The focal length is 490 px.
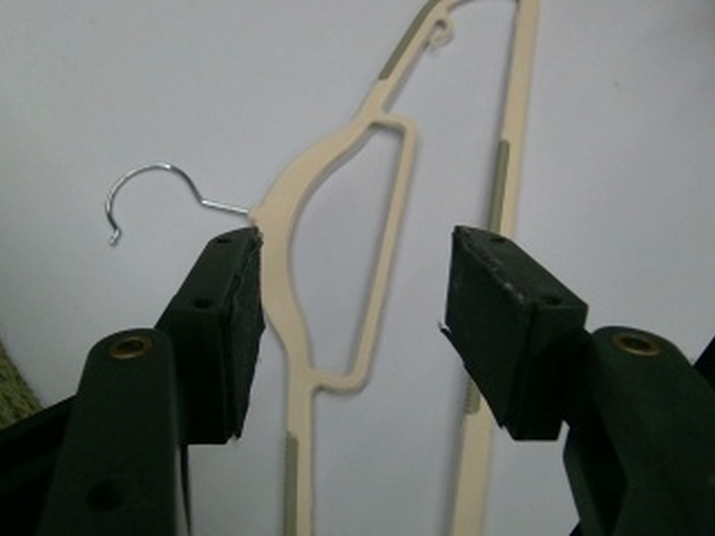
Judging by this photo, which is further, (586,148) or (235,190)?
(586,148)

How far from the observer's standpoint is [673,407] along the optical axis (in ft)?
0.209

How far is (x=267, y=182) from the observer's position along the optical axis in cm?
26.0

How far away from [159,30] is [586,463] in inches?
12.81

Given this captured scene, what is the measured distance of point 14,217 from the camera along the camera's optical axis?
24.1 centimetres

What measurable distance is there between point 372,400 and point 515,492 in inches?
2.81

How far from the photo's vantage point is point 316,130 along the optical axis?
0.275m

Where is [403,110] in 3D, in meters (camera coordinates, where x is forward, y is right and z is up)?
(0.285, 0.026, 0.092)

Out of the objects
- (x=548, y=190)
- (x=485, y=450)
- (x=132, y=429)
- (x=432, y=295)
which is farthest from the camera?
(x=548, y=190)

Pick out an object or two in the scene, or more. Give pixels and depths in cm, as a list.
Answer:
- hook [161, 166]: 25.9 cm

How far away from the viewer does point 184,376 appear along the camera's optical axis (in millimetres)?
75

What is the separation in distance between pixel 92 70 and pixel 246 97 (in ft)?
0.314

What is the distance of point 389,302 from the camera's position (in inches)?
9.44

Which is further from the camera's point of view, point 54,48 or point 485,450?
point 54,48

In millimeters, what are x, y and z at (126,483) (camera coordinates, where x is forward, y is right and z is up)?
(48, -24, -22)

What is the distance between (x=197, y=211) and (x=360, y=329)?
0.346ft

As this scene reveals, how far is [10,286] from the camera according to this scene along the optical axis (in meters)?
0.227

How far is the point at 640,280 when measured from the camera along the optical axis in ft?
0.838
